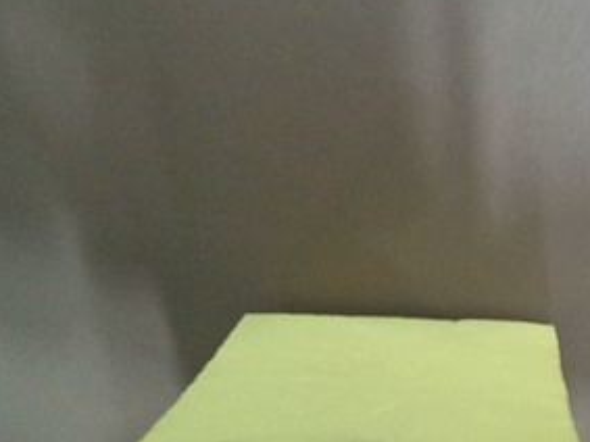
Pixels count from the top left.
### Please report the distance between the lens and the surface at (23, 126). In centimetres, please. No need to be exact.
It's roughly 17 centimeters from the lens.

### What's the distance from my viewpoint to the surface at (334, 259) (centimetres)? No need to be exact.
Close to 17 centimeters.

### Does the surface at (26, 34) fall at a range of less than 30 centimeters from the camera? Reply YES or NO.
YES.

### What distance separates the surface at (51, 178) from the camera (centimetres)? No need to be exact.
That's 17 centimeters.

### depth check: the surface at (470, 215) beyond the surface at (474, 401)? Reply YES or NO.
YES.

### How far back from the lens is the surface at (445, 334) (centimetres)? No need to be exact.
The depth is 15 centimeters.

